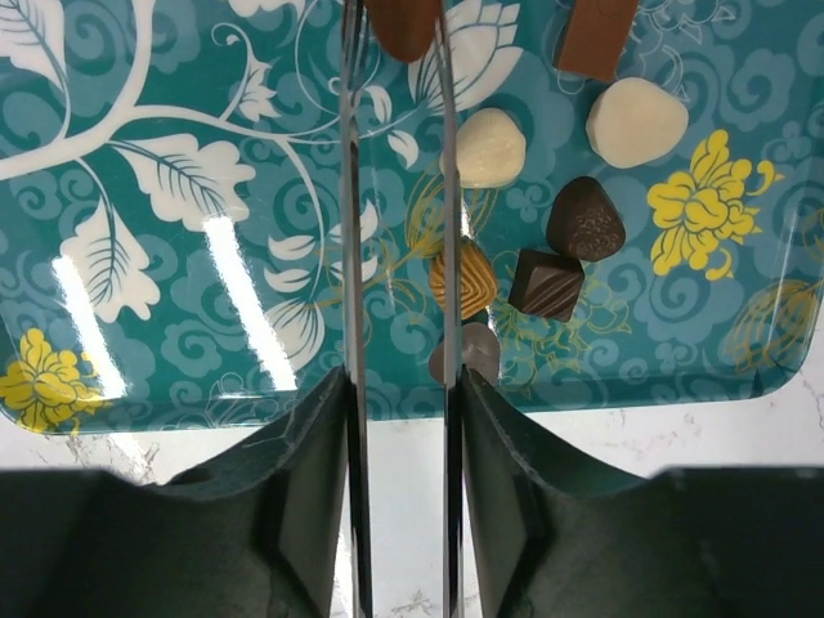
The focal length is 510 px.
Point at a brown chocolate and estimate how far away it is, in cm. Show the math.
Pixel: (585, 231)
Edges: (563, 188), (598, 259)
Apparent size = √((598 - 563)² + (259 - 188)²) = 79 px
Real size ≈ 3.3 cm
Depth = focal length · real size / apparent size = 510 · 3.3 / 79 = 21.3 cm
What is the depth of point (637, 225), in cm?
21.7
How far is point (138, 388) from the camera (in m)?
0.245
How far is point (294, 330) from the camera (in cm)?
23.4
